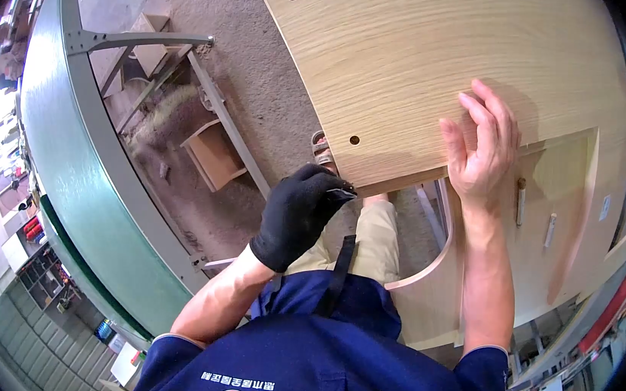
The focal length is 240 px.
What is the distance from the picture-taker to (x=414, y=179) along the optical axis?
0.296 metres

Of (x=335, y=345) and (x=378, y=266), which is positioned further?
(x=378, y=266)

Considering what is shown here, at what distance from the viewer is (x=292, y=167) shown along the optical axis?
1.255m

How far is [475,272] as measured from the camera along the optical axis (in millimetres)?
257

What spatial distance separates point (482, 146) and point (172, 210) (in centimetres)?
192.0

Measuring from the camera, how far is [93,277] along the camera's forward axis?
921 millimetres

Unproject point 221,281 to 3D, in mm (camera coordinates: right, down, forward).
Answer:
(-121, 115, 282)

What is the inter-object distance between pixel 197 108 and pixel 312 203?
49.99 inches

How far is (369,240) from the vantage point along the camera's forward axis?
0.598 meters

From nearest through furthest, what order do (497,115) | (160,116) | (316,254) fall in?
(497,115) < (316,254) < (160,116)

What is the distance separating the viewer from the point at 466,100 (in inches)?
7.77

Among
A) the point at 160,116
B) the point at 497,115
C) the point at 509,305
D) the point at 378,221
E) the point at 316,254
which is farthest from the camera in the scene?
the point at 160,116

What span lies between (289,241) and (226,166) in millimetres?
1014

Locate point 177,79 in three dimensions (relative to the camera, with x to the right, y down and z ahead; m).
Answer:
(-0.805, -0.699, 1.108)

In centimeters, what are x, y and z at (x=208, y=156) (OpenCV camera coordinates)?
(-52.8, -20.0, 109.3)

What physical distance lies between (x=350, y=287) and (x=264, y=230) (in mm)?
277

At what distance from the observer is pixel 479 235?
0.810 ft

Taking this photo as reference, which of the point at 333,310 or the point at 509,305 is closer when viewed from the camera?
the point at 509,305

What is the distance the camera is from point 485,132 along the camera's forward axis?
18.4 centimetres

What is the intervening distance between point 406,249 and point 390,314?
38.63 inches

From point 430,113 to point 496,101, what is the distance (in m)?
0.083

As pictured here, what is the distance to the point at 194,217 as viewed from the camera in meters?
1.587
